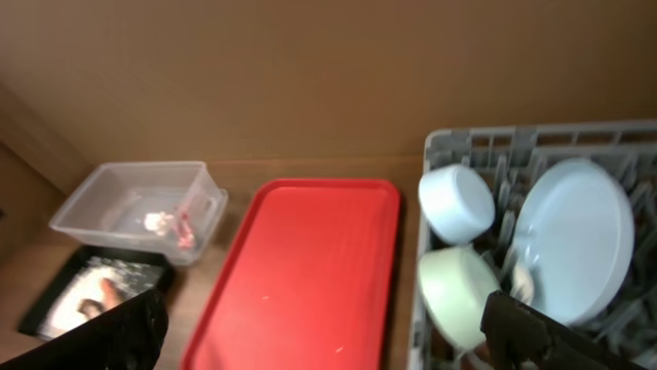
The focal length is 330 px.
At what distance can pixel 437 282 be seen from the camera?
0.37 meters

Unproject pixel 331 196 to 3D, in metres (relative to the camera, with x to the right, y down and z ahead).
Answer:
(0.012, 0.025, 0.663)

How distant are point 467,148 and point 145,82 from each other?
0.65 metres

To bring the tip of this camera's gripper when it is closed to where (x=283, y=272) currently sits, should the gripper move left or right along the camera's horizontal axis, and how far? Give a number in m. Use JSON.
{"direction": "left", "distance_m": 0.071}

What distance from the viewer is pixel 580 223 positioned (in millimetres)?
372

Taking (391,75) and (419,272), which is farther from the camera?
(391,75)

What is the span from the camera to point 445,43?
49.7 centimetres

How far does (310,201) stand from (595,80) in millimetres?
504

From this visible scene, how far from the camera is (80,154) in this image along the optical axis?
3.158 feet

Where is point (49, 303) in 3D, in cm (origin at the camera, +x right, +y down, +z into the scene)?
(-54.7, 23.7, 65.5)

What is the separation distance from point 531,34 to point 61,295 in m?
0.96

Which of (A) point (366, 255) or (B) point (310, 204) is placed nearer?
(A) point (366, 255)

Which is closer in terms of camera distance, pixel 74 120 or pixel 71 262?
pixel 71 262

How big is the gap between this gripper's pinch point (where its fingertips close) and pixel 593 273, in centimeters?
36.2

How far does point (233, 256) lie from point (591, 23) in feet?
2.15

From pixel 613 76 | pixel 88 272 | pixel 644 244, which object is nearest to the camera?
pixel 644 244

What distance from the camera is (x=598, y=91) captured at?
501mm

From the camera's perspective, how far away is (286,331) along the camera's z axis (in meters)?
0.51

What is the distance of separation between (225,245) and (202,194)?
4.33 inches

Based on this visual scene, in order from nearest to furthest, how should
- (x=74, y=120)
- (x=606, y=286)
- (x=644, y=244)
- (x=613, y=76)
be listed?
(x=606, y=286)
(x=644, y=244)
(x=613, y=76)
(x=74, y=120)

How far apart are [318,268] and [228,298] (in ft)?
0.54

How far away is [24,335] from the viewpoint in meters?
0.63

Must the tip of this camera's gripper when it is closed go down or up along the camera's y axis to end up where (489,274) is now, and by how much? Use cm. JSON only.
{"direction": "down", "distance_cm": 7.6}

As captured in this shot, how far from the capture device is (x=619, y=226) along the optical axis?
0.29 m

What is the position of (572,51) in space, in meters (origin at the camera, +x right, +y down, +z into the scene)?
(0.351, -0.187, 0.468)

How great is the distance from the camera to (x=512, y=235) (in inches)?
18.31

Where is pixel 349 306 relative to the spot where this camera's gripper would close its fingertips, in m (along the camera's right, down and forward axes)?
(0.037, 0.152, 0.412)
